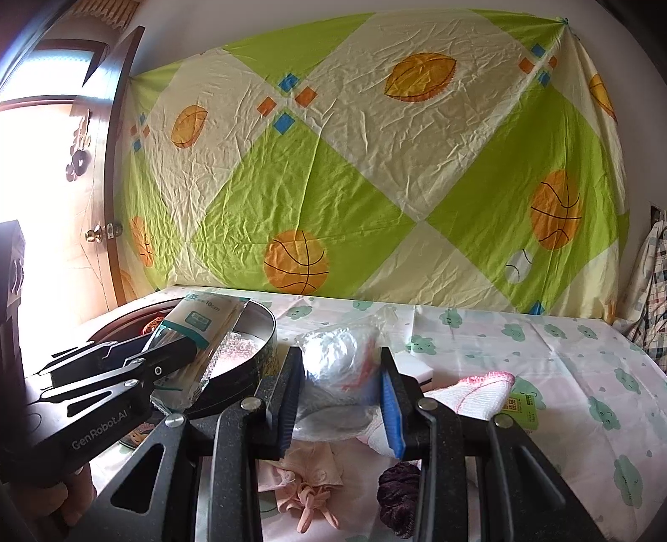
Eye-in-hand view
How far away does pixel (x=449, y=422) sit from the point where this was shot?

2.4in

I'd like the distance from the camera to pixel (x=264, y=216).

20.3in

closest to cam between pixel (x=207, y=252) and pixel (x=476, y=397)?

Pixel (x=476, y=397)

If I'm looking through this camera, how far away is pixel (x=300, y=147)?

18.1in

Tell me the distance from the viewpoint to pixel (x=223, y=196).

21.0in

How far is pixel (x=495, y=343) from where the picture was taken?

12.9in

Distance from pixel (x=476, y=397) to pixel (x=495, y=343)?

8.9in

